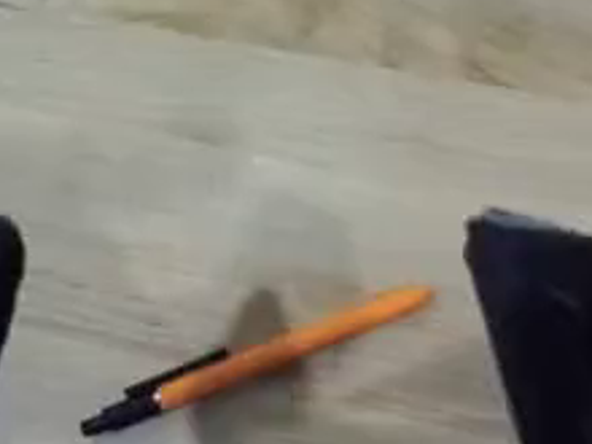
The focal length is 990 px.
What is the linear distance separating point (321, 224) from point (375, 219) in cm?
2.2

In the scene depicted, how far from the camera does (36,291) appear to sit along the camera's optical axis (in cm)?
40.3

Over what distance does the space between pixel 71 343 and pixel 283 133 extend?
0.400ft

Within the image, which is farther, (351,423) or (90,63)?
(90,63)

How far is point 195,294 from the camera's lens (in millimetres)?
397

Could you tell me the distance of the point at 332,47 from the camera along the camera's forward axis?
0.410 m

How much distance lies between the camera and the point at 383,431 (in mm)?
383

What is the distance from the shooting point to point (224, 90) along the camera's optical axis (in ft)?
1.347

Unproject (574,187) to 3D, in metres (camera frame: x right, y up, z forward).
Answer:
(0.109, 0.014, 0.393)

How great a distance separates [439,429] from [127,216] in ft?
0.491

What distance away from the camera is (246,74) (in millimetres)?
411

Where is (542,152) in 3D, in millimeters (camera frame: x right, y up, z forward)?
(97, 28, 396)

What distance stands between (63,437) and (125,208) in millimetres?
95

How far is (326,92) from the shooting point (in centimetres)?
40.7

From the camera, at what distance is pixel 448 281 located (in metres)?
0.391

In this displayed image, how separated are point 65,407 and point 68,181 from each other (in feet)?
0.304

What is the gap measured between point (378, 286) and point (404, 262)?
0.014 meters

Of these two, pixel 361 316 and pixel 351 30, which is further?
pixel 351 30

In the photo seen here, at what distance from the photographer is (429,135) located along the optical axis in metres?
0.400

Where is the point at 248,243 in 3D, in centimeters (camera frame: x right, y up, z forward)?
(-1.9, -0.8, 39.9)
